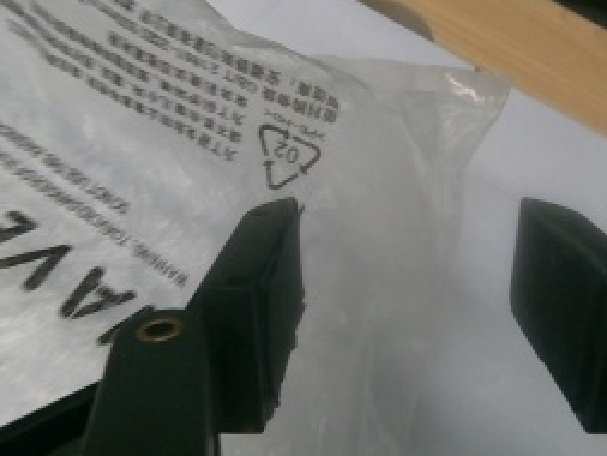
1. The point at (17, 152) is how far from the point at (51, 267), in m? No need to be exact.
0.04 m
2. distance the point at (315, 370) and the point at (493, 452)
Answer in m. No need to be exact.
0.05 m
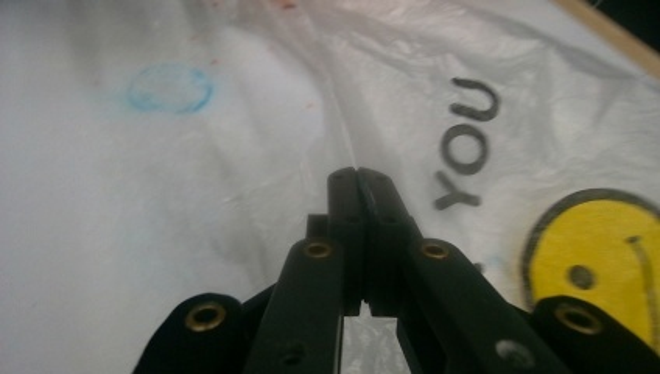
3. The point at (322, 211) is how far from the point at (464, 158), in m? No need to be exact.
0.10 m
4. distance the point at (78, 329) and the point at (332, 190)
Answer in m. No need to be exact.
0.12 m
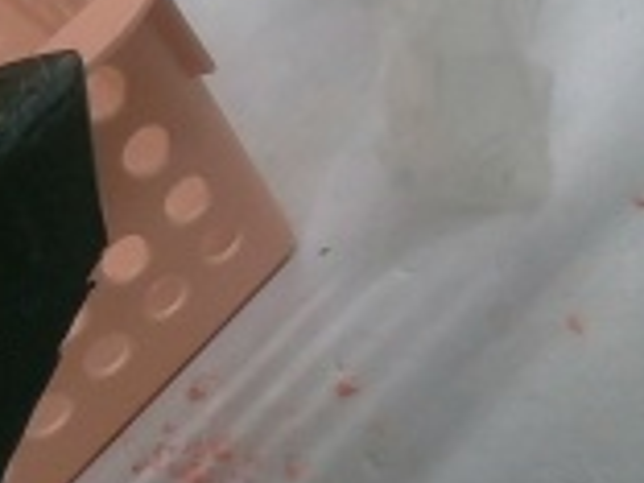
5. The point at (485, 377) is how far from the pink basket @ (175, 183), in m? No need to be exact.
0.07 m
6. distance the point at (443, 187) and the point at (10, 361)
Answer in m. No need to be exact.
0.12 m
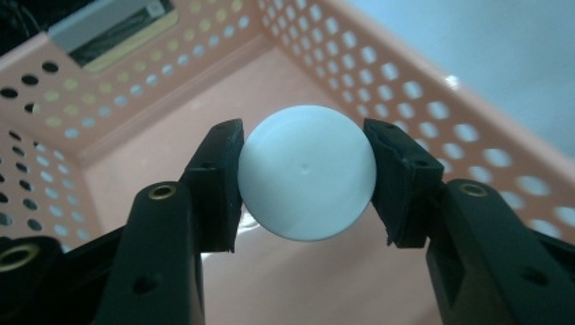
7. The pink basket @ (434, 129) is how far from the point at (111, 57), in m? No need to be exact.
0.22 m
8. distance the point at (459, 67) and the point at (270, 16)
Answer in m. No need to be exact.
0.15 m
